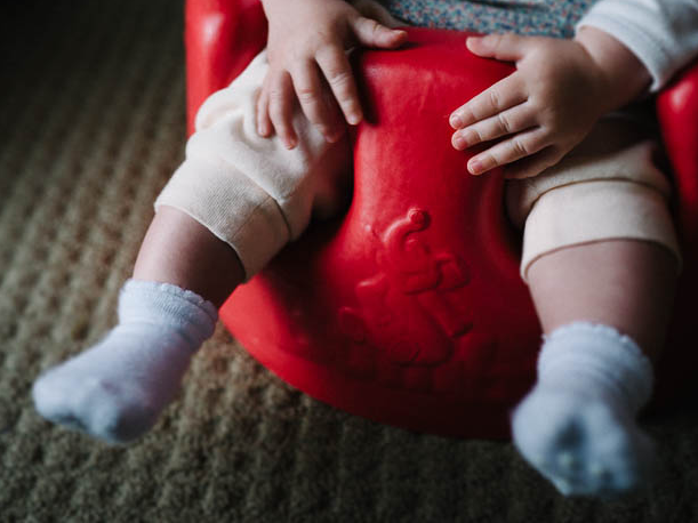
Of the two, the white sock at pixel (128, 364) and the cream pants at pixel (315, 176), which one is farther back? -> The cream pants.
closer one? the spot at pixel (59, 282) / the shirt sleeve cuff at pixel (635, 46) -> That's the shirt sleeve cuff at pixel (635, 46).
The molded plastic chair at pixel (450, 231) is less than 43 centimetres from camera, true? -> no
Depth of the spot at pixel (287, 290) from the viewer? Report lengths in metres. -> Close to 0.664 metres.
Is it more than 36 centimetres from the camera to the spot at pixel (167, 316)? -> yes
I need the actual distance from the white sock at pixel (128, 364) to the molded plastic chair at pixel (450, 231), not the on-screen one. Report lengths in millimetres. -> Somewhere around 180 millimetres.
